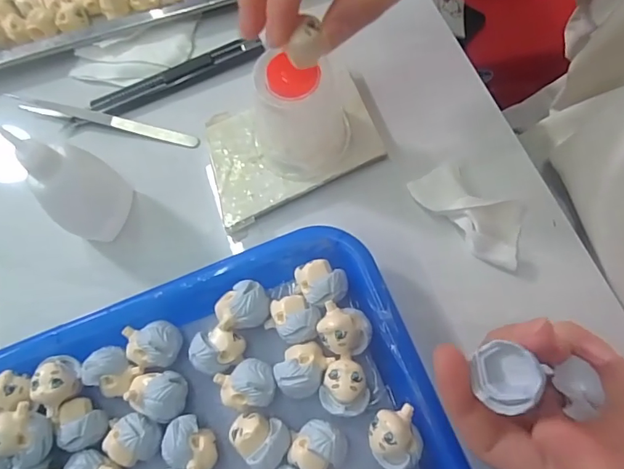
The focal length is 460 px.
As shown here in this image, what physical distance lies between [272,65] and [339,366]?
0.496ft

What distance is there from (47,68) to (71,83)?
2.0 centimetres

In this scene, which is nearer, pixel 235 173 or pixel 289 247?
pixel 289 247

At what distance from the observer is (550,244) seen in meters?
0.269

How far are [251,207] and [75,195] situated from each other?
9.6 centimetres

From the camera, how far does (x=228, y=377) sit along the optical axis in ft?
0.753

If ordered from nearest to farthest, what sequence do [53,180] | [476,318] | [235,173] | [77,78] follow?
[53,180] → [476,318] → [235,173] → [77,78]

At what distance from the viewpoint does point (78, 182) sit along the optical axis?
0.792 ft

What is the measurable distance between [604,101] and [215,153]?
0.248 metres

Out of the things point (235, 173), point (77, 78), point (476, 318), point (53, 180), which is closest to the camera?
point (53, 180)

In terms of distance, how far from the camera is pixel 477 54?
622mm

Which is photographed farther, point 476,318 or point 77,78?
point 77,78

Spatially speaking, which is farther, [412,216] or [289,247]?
[412,216]

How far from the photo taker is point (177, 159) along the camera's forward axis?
30.0 cm

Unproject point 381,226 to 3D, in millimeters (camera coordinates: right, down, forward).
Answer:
(41, -5, 276)

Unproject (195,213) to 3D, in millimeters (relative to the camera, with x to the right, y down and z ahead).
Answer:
(-74, -13, 289)

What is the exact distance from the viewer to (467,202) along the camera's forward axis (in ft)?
0.856

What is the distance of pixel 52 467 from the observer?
0.744ft

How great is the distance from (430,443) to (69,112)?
0.963ft

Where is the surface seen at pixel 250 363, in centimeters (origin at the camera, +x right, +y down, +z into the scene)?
(-3.1, 6.4, 23.0)

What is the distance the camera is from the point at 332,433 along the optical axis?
0.213 metres

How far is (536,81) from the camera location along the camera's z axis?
63.1 centimetres
